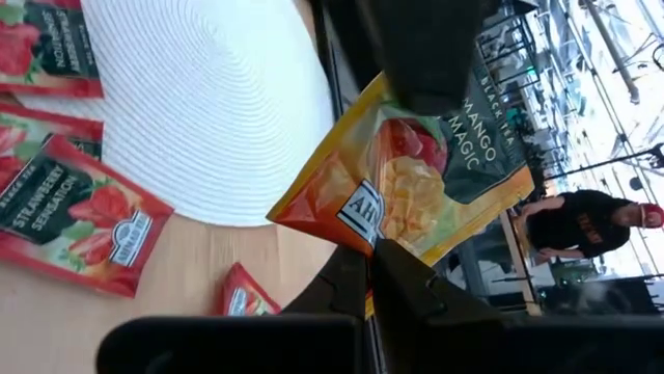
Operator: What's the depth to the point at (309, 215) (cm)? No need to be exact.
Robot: 9 cm
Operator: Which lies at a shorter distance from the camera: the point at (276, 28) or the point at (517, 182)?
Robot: The point at (517, 182)
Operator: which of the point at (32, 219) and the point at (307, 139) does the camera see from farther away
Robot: The point at (307, 139)
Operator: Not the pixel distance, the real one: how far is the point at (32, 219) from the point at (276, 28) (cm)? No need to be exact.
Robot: 33 cm
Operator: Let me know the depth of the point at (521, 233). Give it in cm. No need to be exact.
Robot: 243 cm
